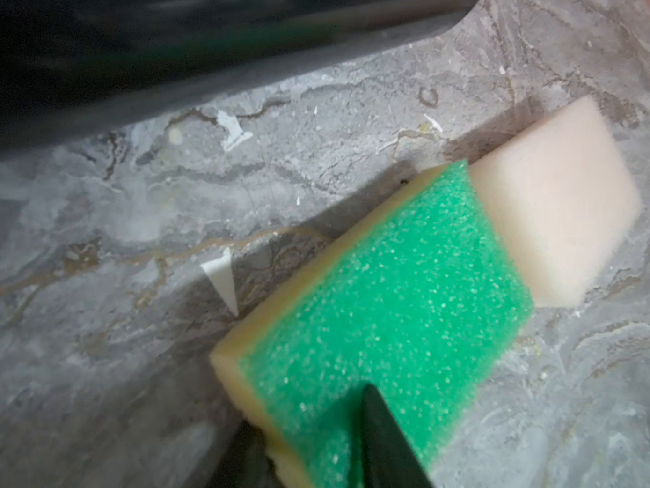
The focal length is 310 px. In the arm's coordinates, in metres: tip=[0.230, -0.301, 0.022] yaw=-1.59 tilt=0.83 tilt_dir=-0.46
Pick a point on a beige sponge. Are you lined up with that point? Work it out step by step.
Beige sponge: pixel (555, 208)
Where the gripper would land if it went straight down: (317, 400)
Offset right in the picture ≈ 0.114 m
Offset up in the picture ≈ 0.067 m
Picture right, in the arm's axes = (cos(yaw), sin(yaw)) = (cos(-1.59), sin(-1.59)) = (-0.019, -1.000)
Picture up, in the arm's axes = (-sin(yaw), cos(yaw)) = (1.000, -0.019)
Move = offset right × picture right + offset up × picture up = 0.114 × (-0.019, -1.000) + 0.067 × (1.000, -0.019) = (0.065, -0.115) m
Goal = tip + move = (0.230, -0.301) + (0.065, -0.115) = (0.295, -0.416) m
Distance to move = √(0.065² + (-0.115)²) = 0.132 m
Lined up (within 0.02 m)? 0.132 ≥ 0.02, so no
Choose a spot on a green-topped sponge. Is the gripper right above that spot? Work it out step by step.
Green-topped sponge: pixel (386, 300)
Where the gripper would land if it went straight down: (317, 400)
Offset right in the picture ≈ 0.018 m
Offset up in the picture ≈ 0.027 m
Picture right, in the arm's axes = (cos(yaw), sin(yaw)) = (cos(-1.59), sin(-1.59)) = (-0.019, -1.000)
Picture up, in the arm's axes = (-sin(yaw), cos(yaw)) = (1.000, -0.019)
Move = offset right × picture right + offset up × picture up = 0.018 × (-0.019, -1.000) + 0.027 × (1.000, -0.019) = (0.027, -0.019) m
Goal = tip + move = (0.230, -0.301) + (0.027, -0.019) = (0.257, -0.320) m
Distance to move = √(0.027² + (-0.019)²) = 0.033 m
Lined up (within 0.02 m)? 0.033 ≥ 0.02, so no
